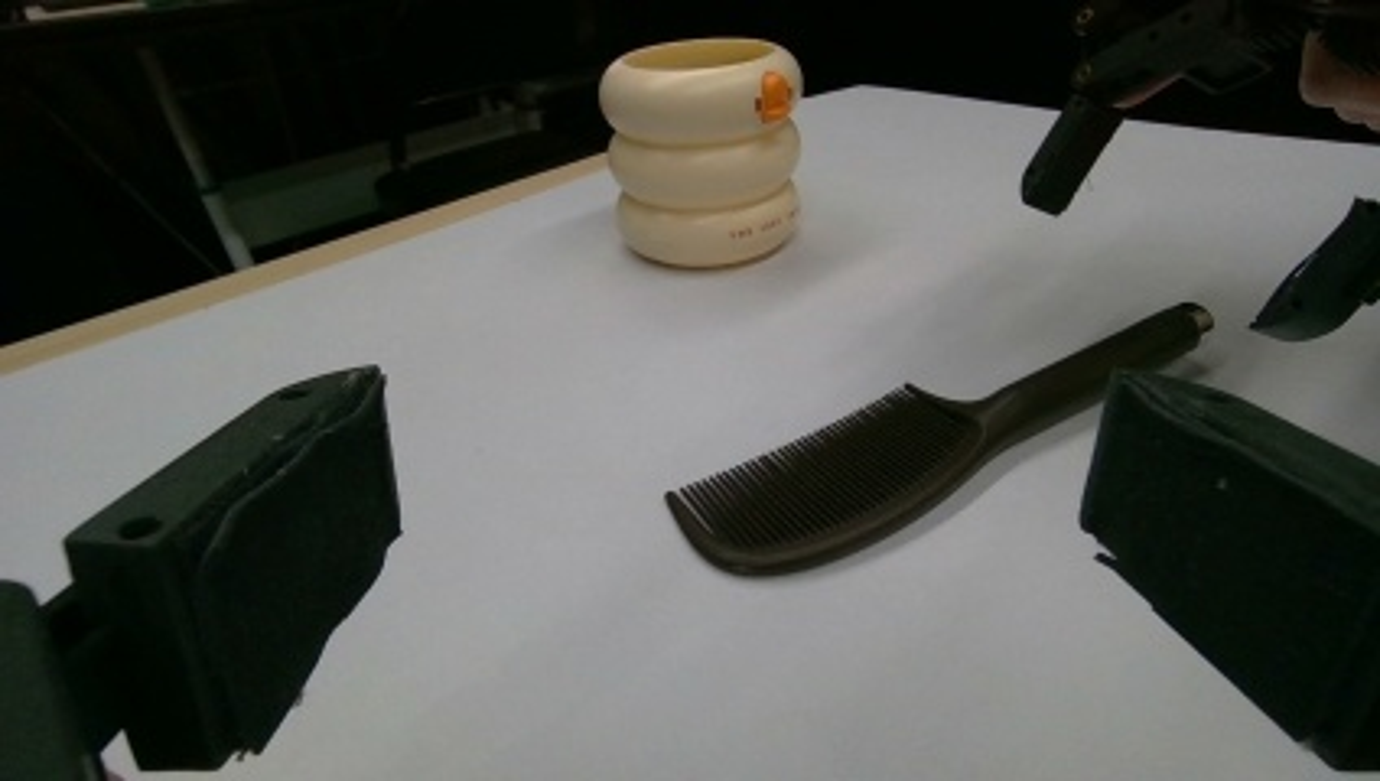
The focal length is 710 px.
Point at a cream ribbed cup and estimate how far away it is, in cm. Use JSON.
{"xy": [698, 95], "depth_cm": 32.8}
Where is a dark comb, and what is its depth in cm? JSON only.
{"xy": [782, 512], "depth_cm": 22.7}
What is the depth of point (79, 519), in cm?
24.9
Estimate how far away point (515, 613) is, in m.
0.205
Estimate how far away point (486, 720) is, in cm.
17.8
